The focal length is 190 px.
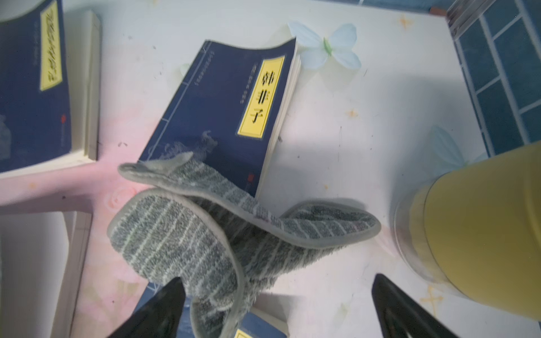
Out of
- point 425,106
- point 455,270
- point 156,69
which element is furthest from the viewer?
point 425,106

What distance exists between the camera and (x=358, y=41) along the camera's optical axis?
288 millimetres

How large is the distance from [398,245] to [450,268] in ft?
0.189

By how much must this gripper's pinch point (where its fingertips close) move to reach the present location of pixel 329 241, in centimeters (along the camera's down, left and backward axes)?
(0.3, -4.4, -6.2)

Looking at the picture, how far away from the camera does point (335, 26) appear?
291mm

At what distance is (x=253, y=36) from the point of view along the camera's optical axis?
26.9cm

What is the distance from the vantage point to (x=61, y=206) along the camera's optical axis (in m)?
0.186

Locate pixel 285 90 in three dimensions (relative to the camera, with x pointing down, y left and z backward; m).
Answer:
(-0.084, -0.017, -0.212)

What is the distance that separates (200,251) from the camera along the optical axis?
0.124 metres

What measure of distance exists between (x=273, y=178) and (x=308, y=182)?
4.0 centimetres

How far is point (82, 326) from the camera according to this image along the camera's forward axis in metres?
0.161

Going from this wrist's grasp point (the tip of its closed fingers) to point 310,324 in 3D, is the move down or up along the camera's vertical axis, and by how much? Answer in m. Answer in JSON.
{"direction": "down", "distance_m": 0.082}

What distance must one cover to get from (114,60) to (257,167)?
0.724 feet

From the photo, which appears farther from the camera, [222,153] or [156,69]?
[156,69]

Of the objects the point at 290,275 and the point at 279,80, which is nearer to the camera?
the point at 290,275

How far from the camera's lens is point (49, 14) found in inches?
7.43

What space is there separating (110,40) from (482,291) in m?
0.434

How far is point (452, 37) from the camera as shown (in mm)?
319

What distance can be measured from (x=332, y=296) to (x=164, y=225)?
165 mm

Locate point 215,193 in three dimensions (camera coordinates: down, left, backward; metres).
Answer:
(0.014, 0.037, -0.128)

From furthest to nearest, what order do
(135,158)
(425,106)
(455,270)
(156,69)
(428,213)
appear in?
(425,106)
(156,69)
(135,158)
(428,213)
(455,270)

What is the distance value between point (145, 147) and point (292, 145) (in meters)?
0.160

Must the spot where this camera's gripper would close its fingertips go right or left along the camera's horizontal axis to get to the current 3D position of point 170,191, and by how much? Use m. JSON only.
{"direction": "left", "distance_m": 0.070}

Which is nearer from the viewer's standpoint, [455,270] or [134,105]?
[455,270]

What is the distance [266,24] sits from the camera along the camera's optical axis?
278 mm

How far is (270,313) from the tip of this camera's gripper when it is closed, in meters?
0.110

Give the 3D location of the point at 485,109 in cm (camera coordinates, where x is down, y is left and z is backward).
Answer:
(-8.6, -31.7, -27.8)
